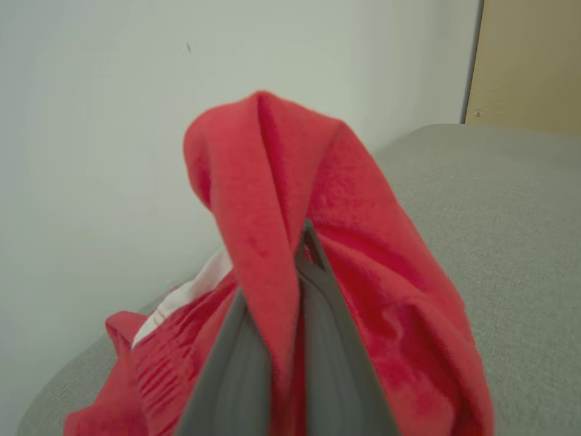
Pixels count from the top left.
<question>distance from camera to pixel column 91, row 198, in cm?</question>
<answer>Approx. 28.8 centimetres</answer>
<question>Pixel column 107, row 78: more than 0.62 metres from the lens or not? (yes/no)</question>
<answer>No</answer>
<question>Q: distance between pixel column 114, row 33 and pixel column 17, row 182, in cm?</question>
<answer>Approx. 15.8 centimetres</answer>
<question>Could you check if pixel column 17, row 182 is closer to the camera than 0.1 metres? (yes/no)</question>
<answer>No</answer>
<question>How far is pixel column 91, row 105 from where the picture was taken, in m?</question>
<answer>Approx. 0.262 metres</answer>
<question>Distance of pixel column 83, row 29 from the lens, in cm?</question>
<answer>Approx. 23.6 centimetres</answer>
